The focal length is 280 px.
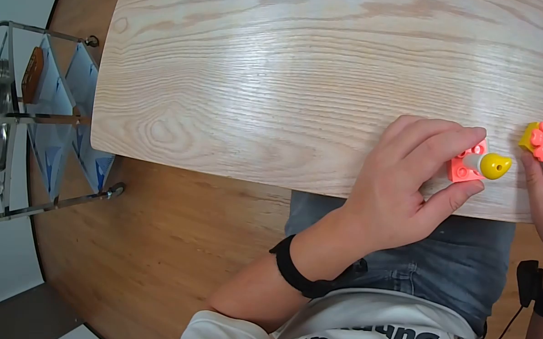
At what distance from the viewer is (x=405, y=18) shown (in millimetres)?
246

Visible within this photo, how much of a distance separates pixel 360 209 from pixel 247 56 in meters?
0.219

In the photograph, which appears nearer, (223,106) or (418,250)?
(223,106)

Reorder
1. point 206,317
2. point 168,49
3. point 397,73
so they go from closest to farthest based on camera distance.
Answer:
point 397,73
point 206,317
point 168,49

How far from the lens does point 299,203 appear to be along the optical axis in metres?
0.461

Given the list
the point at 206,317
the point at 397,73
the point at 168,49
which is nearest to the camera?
the point at 397,73

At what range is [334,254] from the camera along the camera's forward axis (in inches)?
10.06

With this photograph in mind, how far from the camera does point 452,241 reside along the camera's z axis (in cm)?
37.5

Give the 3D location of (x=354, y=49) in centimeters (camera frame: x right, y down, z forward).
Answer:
(8.4, -13.0, 27.3)

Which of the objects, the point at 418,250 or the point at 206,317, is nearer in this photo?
the point at 206,317

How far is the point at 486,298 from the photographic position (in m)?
0.323

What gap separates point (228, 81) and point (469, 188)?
0.285 m

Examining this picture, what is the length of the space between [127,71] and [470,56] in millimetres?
489

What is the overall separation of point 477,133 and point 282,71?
0.214 meters

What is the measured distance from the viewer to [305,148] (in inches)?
11.90

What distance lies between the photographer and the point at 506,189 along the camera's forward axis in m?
0.220

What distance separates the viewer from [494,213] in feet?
0.743

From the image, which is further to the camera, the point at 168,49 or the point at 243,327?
the point at 168,49

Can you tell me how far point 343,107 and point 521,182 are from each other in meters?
0.216

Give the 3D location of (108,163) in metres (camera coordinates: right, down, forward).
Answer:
(-0.831, -0.029, 1.246)

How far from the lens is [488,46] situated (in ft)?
0.697

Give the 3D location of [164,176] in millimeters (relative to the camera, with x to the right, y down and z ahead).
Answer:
(-532, 31, 1309)

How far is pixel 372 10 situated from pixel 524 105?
0.659 ft
